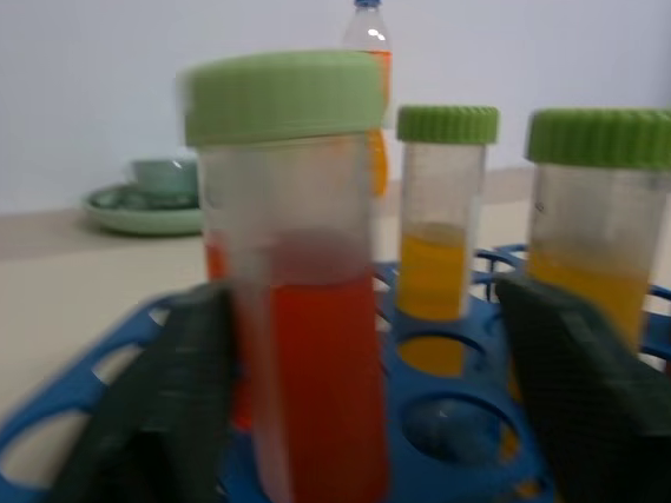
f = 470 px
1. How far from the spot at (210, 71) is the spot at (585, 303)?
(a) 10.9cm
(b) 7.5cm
b
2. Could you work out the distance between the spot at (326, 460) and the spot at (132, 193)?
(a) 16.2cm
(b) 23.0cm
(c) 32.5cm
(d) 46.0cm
d
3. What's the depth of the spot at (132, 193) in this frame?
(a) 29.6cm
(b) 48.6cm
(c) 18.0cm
b
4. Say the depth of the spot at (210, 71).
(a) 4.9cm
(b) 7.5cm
b
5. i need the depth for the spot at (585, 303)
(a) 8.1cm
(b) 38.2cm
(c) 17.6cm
a
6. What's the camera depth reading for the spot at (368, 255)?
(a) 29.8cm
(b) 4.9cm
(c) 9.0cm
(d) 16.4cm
c
